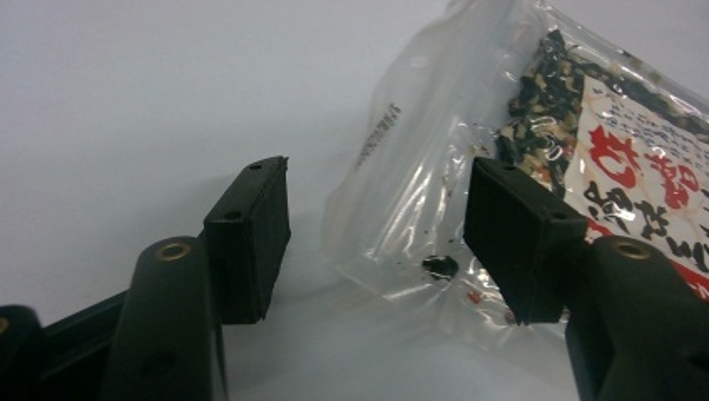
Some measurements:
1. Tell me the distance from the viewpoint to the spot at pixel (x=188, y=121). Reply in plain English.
The camera is separated from the spot at pixel (x=188, y=121) by 0.118 m.
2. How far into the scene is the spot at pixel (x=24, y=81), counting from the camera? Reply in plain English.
The spot at pixel (x=24, y=81) lies at roughly 0.110 m from the camera.
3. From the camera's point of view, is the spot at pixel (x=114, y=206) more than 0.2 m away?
No
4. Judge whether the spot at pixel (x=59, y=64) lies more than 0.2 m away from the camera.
No
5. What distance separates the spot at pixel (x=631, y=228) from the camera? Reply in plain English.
The spot at pixel (x=631, y=228) is at a depth of 0.126 m.
